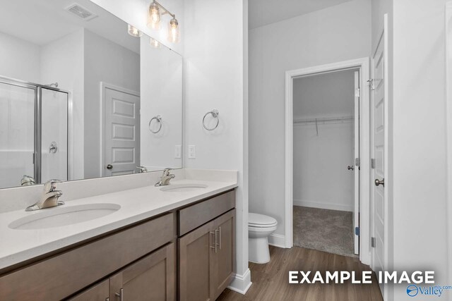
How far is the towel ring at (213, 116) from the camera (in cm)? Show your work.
Edges: (210, 110), (210, 131)
Physical size ≈ 17.7 cm
Apparent size = 131 - 110 = 21 px
Focal length ≈ 230 px
Depth = focal length · physical size / apparent size = 230 · 17.7 / 21 = 193.9 cm
